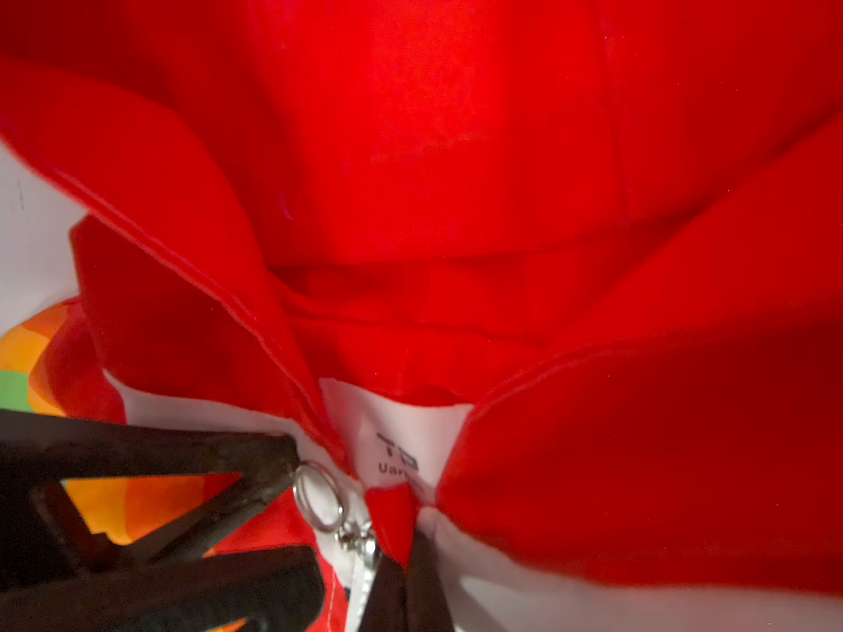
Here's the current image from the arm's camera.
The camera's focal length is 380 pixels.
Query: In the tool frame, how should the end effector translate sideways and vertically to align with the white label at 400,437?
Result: Left: 0.2 in, up: 1.0 in.
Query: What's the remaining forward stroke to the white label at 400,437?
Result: 0.5 in.
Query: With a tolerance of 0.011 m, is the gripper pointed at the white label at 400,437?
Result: No.
